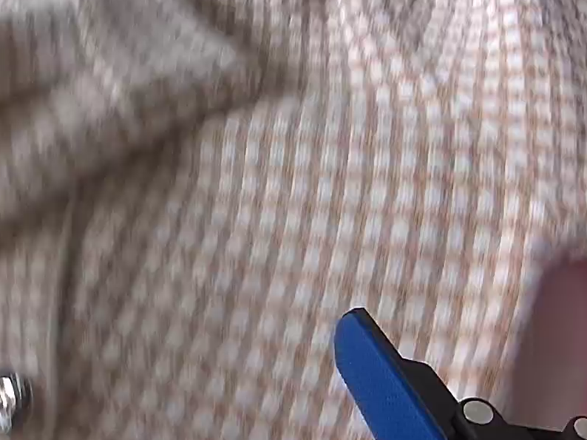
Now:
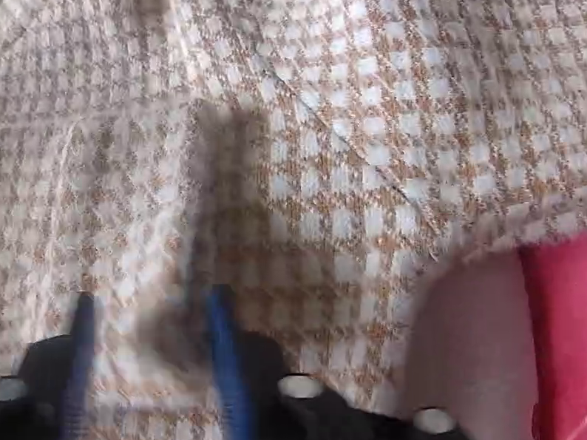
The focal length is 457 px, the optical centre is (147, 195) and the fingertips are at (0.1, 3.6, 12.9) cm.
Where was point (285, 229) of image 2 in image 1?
[437, 198]
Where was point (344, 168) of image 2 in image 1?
[490, 159]
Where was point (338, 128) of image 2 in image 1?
[487, 127]
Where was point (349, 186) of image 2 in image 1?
[493, 174]
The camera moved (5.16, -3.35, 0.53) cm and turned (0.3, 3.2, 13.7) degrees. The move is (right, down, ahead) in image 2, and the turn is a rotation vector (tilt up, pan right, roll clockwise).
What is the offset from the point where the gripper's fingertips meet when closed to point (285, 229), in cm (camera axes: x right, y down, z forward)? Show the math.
Match in image 1: (437, 198)
Lens distortion: too large to triangulate
Depth ≈ 14.3 cm
Right of the camera ≈ 4.5 cm
Down from the camera ≈ 1.1 cm
From the fingertips = (right, down, depth) - fingertips = (4.5, 1.1, 14.3) - (0.1, 3.6, 12.9) = (4.4, -2.5, 1.4) cm
Would the fingertips close on that exact spot? no
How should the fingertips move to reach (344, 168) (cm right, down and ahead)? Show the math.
Match in image 1: (490, 159)
Lens distortion: too large to triangulate
Depth ≈ 13.7 cm
Right of the camera ≈ 6.3 cm
Down from the camera ≈ -0.9 cm
From the fingertips = (right, down, depth) - fingertips = (6.3, -0.9, 13.7) - (0.1, 3.6, 12.9) = (6.2, -4.5, 0.8) cm
Would the fingertips close on that exact spot? no
